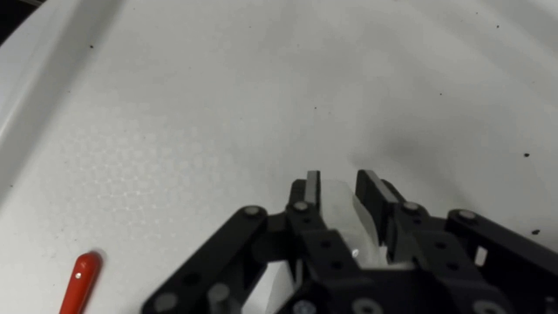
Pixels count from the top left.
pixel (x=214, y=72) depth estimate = 231 millimetres
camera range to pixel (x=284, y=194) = 234 millimetres
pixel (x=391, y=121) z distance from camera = 217 millimetres
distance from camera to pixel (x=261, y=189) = 236 millimetres
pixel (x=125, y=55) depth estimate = 239 millimetres
